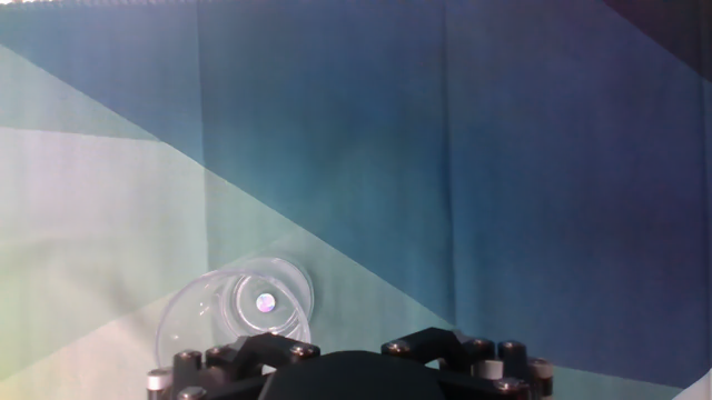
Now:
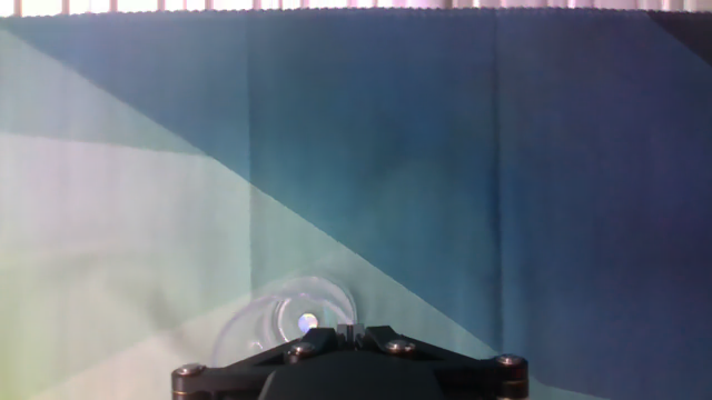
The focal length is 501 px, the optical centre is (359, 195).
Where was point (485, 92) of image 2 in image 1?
[434, 73]
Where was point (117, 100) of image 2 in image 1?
[71, 89]
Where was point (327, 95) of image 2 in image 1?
[279, 79]
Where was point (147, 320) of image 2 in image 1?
[106, 305]
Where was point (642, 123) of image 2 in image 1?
[587, 100]
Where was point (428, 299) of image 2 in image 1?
[383, 276]
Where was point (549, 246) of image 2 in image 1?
[499, 221]
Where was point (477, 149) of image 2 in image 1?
[428, 129]
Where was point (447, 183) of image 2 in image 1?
[399, 163]
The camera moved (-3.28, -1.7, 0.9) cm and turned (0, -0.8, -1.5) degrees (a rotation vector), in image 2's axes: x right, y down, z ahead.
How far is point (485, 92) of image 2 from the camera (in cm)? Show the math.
In image 1: (434, 73)
Lens distortion: small
Corrected for the turn = (434, 73) rotated by (0, 0.8, 1.5) degrees = (444, 75)
Parallax in x = 444 - 485 = -41 px
Pixels from centre = 444 - 359 = 85 px
Depth = (focal length * move right - pixels from centre * move ahead) / parallax = (501 * (-3.28) - 85 * 0.9) / (-41) = (-1643.28 - 76.5) / (-41) = -1719.78 / (-41) = 41.9 cm
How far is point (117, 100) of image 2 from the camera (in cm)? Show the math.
In image 1: (71, 89)
Lens distortion: small
Corrected for the turn = (71, 89) rotated by (0, 0.8, 1.5) degrees = (83, 82)
Parallax in x = 83 - 117 = -34 px
Pixels from centre = 83 - 359 = -276 px
Depth = (focal length * move right - pixels from centre * move ahead) / parallax = (501 * (-3.28) - (-276) * 0.9) / (-34) = (-1643.28 - (-248.4)) / (-34) = -1394.88 / (-34) = 41.0 cm
